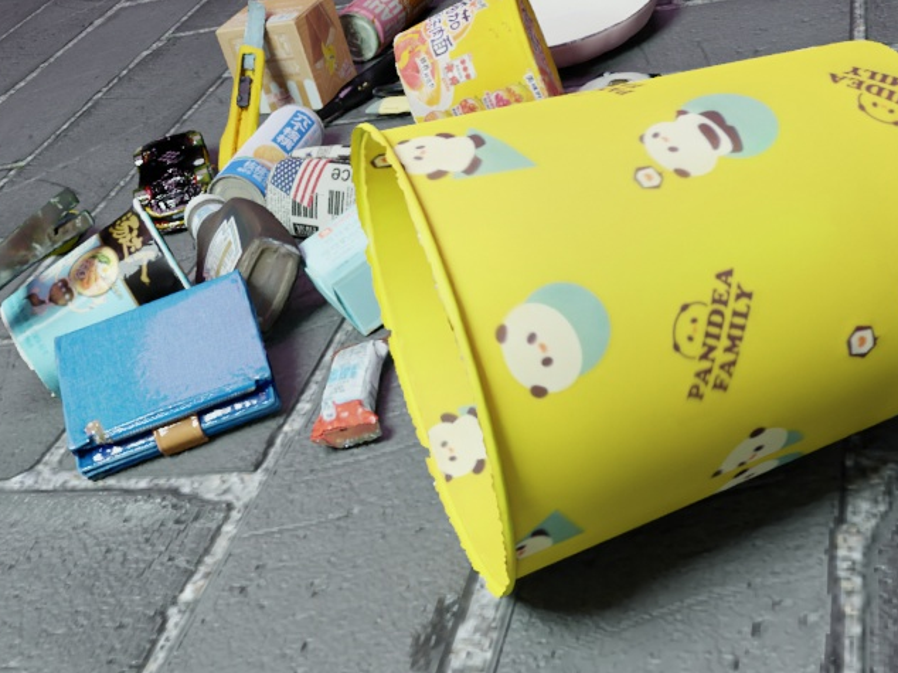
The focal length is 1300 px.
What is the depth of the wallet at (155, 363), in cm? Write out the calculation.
Edge pixels: (63, 415), (263, 339)
Real size ~ 13.6 cm
Size in pixels = sqrt((263 - 63)**2 + (415 - 339)**2) = 214 px
Distance from the camera = focal length * real size / size in pixels = 1300 * 13.6 / 214 = 82.6 cm
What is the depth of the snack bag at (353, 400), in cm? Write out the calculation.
Edge pixels: (353, 345), (345, 448)
Real size ~ 6.4 cm
Size in pixels = sqrt((353 - 345)**2 + (448 - 345)**2) = 103 px
Distance from the camera = focal length * real size / size in pixels = 1300 * 6.4 / 103 = 80.8 cm
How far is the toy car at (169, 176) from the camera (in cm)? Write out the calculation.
Edge pixels: (174, 133), (173, 232)
Real size ~ 8.8 cm
Size in pixels = sqrt((174 - 173)**2 + (232 - 133)**2) = 99 px
Distance from the camera = focal length * real size / size in pixels = 1300 * 8.8 / 99 = 115.6 cm
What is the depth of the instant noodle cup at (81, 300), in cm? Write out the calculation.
Edge pixels: (19, 355), (163, 238)
Real size ~ 12.9 cm
Size in pixels = sqrt((163 - 19)**2 + (355 - 238)**2) = 186 px
Distance from the camera = focal length * real size / size in pixels = 1300 * 12.9 / 186 = 90.2 cm
